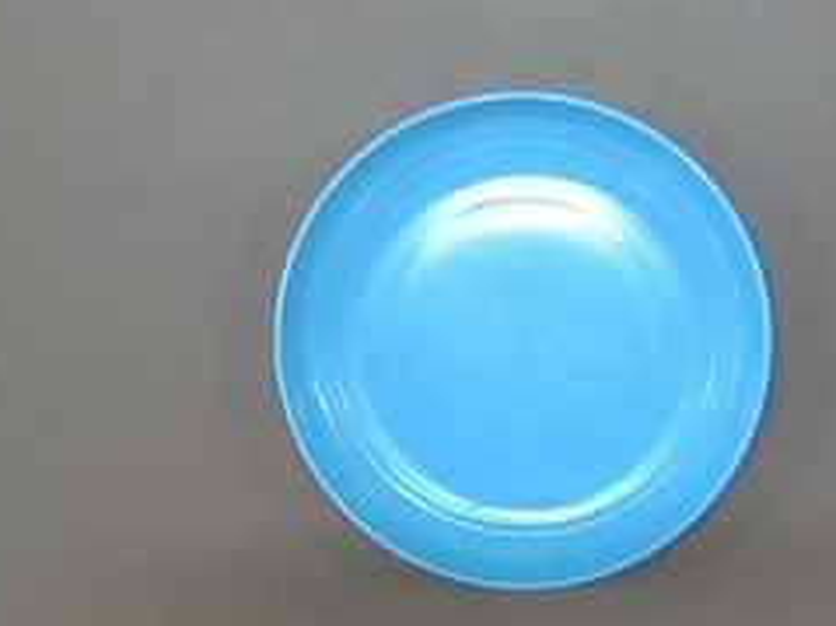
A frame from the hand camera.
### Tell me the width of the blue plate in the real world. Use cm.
Around 19.9 cm

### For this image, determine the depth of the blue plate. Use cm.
Around 55.5 cm

